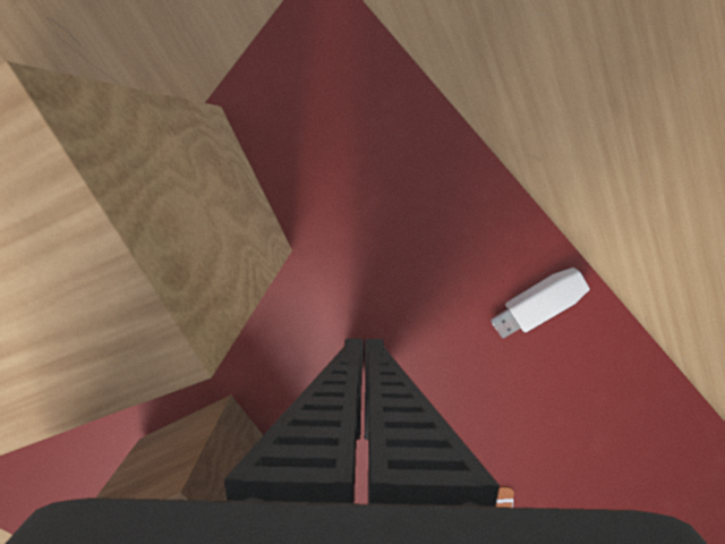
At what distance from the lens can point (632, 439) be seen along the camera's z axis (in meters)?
0.144

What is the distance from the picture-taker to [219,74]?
0.338ft

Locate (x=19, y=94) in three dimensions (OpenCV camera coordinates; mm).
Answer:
(-40, -20, 43)

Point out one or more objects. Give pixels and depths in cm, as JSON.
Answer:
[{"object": "plug", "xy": [540, 302], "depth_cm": 11.9}, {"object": "block", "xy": [118, 248], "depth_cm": 4.9}, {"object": "cube", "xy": [186, 456], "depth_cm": 11.4}]

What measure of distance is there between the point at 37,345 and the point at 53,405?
0.035 ft

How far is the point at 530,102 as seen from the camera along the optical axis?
10.5 cm

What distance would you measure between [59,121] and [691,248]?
16.0cm

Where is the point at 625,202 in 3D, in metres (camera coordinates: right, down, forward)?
(0.080, -0.021, 0.114)

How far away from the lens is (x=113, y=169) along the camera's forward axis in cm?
5.3

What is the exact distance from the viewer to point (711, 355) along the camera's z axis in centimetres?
13.2

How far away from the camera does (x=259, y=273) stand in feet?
0.289

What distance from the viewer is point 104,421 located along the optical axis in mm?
142

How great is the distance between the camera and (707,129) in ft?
0.352
